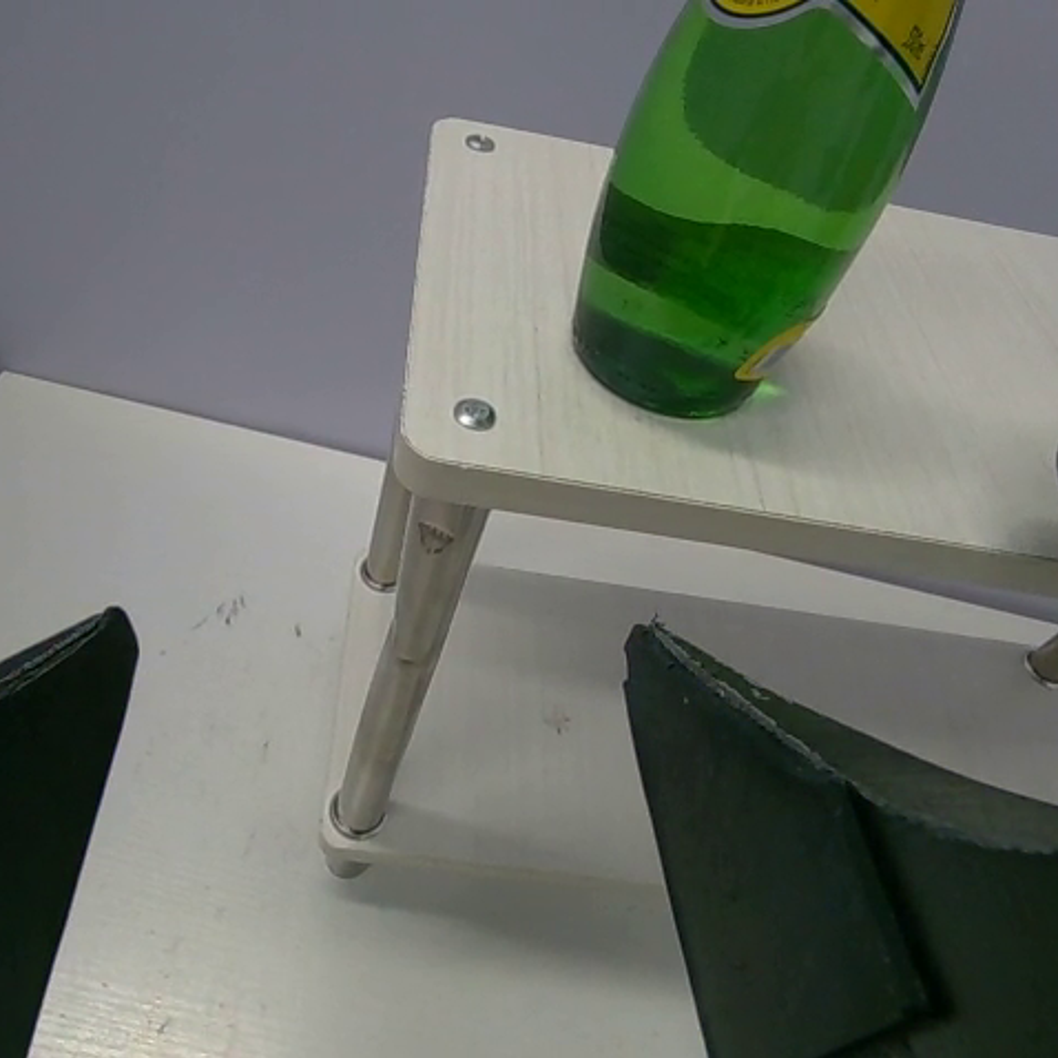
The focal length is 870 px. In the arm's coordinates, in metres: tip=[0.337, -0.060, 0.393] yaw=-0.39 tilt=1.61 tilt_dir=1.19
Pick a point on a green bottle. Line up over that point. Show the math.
Green bottle: pixel (771, 133)
Spot straight below the gripper: below the picture
Offset right in the picture ≈ 0.075 m
Offset up in the picture ≈ 0.107 m
Picture right, in the arm's axes = (cos(yaw), sin(yaw)) = (cos(-0.39), sin(-0.39)) = (0.925, -0.380)
Picture up, in the arm's axes = (-sin(yaw), cos(yaw)) = (0.380, 0.925)
Move = offset right × picture right + offset up × picture up = 0.075 × (0.925, -0.380) + 0.107 × (0.380, 0.925) = (0.110, 0.070) m
Target = tip + move = (0.337, -0.060) + (0.110, 0.070) = (0.447, 0.010) m
Length of the move = √(0.110² + 0.070²) = 0.130 m
Lined up before moving (within 0.02 m)? 0.130 ≥ 0.02, so no
